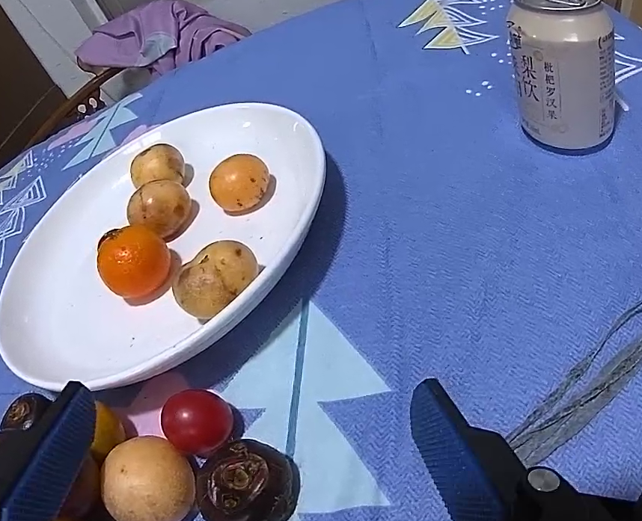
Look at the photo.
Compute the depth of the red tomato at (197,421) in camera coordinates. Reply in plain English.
Roughly 18.4 centimeters from the viewpoint.
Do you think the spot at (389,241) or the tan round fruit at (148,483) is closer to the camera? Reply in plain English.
The nearer one is the tan round fruit at (148,483).
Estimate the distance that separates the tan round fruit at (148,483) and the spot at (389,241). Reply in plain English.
I get 17.1 centimeters.
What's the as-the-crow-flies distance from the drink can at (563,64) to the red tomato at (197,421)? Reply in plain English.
approx 25.1 centimeters
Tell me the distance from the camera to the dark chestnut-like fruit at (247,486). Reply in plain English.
It's about 16.0 centimeters away.
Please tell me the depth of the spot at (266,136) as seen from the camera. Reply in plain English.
Around 32.8 centimeters.
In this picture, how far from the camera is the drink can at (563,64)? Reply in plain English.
It's about 20.3 centimeters away.
